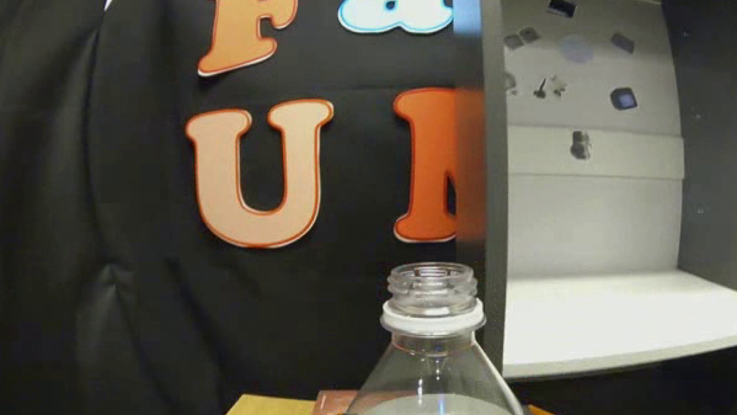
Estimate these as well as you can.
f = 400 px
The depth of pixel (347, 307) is seven hundred sixty-six millimetres.
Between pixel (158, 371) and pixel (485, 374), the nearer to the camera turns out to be pixel (485, 374).
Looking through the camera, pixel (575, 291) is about four hundred twenty-five millimetres away.
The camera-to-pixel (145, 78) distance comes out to eight hundred fifteen millimetres.
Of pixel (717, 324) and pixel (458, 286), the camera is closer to pixel (458, 286).
